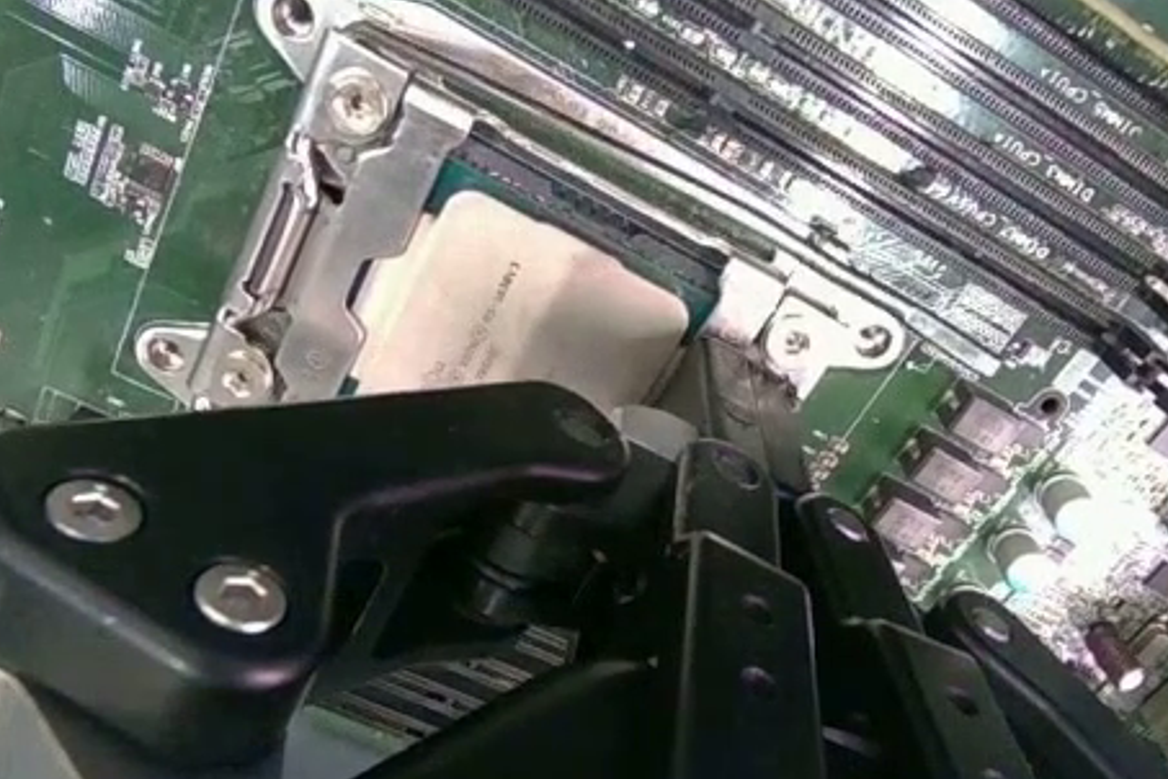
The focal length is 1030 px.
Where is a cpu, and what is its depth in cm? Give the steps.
Location: (506, 313)
Edge pixels: (368, 288), (687, 312)
Size in pixels = √((687 - 368)² + (312 - 288)²) = 320 px
Real size ≈ 4.6 cm
Distance from the camera = focal length · real size / size in pixels = 1030 · 4.6 / 320 = 14.8 cm
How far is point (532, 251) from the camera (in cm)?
14.4
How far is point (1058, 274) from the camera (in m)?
0.153
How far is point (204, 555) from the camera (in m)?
0.074
